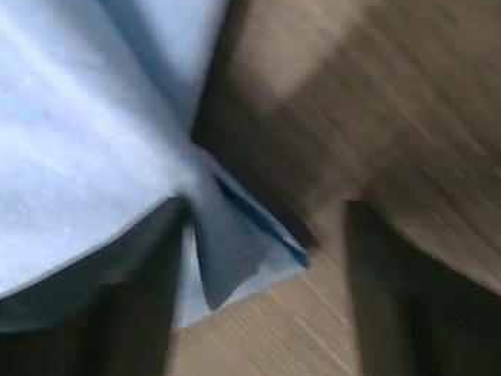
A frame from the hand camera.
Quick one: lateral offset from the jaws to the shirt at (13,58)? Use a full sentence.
The lateral move that lines the hand up with the shirt at (13,58) is 0.071 metres to the left.
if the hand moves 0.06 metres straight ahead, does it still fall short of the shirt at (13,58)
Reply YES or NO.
NO
